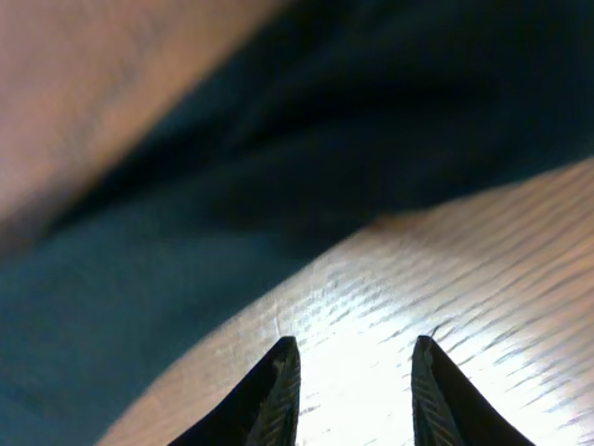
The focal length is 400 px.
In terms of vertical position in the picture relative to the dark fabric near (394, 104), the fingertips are further down.
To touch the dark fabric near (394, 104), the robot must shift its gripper 1.1 centimeters right, 5.3 centimeters up and 5.4 centimeters forward.
